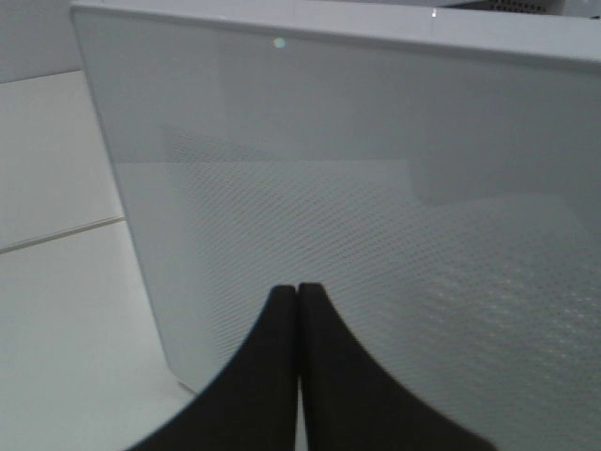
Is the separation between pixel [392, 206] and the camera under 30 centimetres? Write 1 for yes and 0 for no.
1
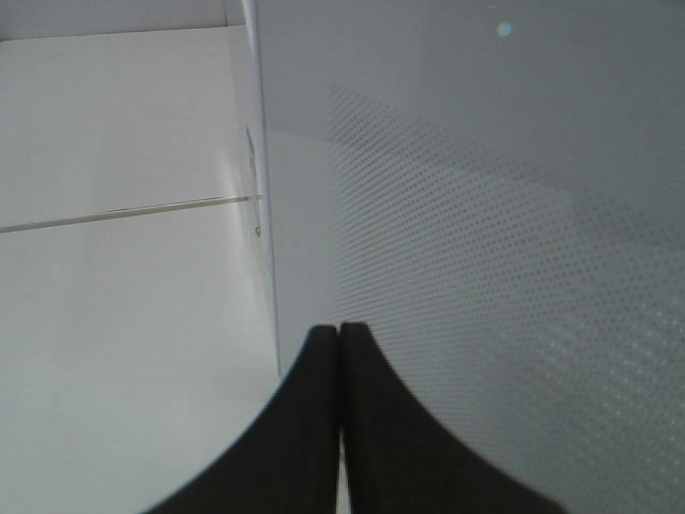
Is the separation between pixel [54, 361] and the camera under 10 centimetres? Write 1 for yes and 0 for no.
0
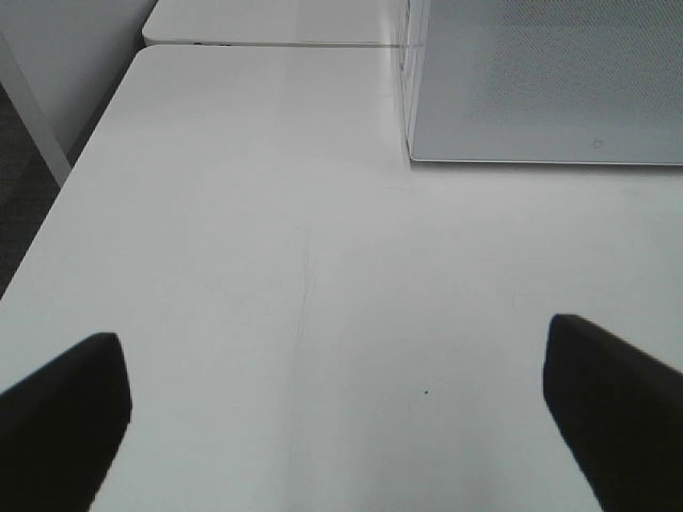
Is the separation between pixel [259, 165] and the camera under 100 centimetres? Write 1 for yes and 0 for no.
1
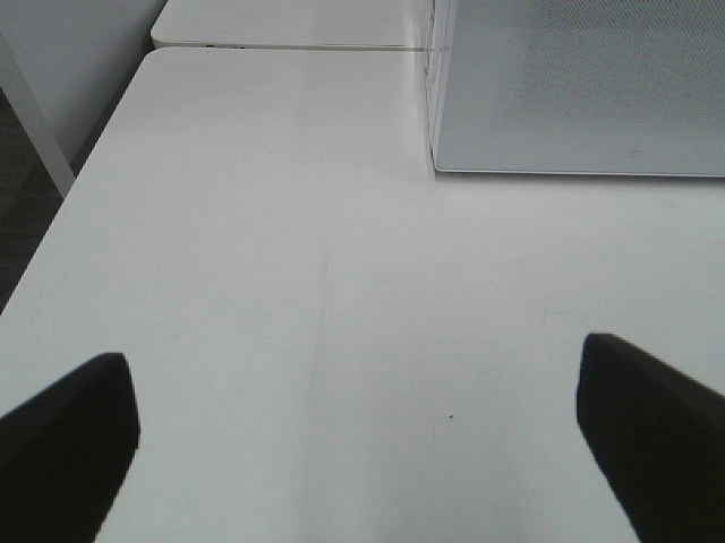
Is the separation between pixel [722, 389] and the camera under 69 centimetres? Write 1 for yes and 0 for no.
1
